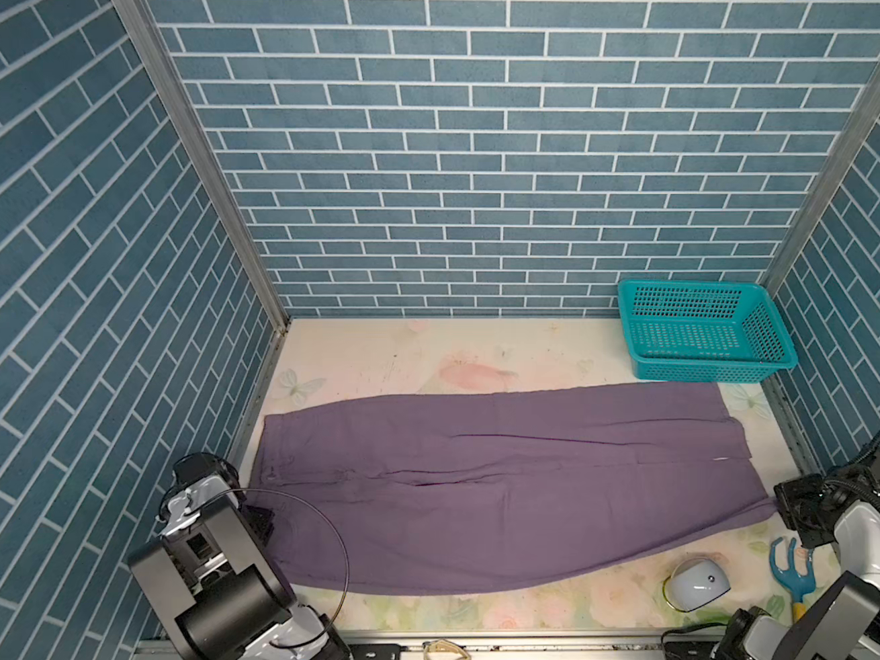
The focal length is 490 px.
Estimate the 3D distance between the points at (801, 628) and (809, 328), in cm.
77.2
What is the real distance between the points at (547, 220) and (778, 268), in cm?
54.7
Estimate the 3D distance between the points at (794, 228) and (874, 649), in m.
0.87
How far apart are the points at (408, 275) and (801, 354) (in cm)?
89.5
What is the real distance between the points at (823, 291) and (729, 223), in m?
0.23
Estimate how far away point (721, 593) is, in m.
0.75
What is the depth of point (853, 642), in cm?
42.5
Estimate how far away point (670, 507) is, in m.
0.92
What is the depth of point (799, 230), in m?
1.05
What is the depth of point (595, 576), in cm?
83.8
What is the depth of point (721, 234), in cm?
109.1
